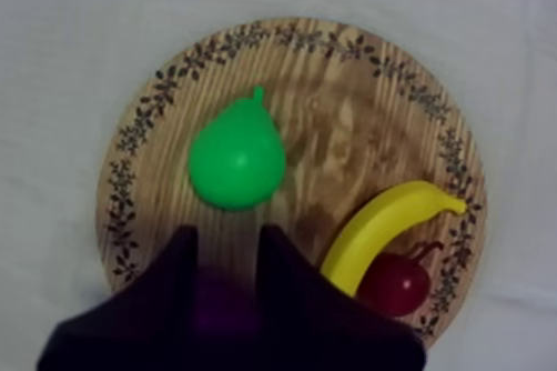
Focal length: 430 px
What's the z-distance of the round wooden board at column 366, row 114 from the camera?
Around 33.9 cm.
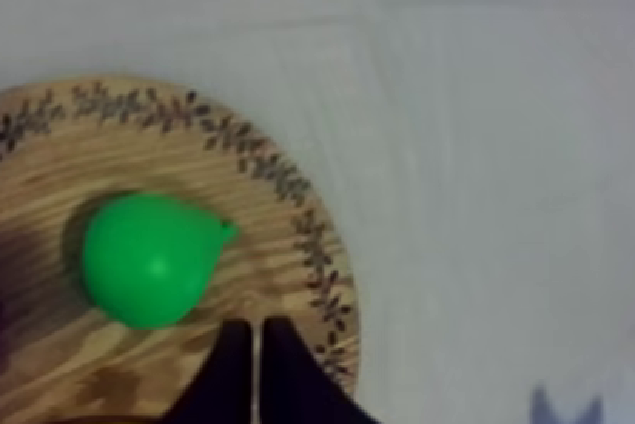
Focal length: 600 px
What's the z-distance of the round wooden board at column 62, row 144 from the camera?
Around 32.7 cm.
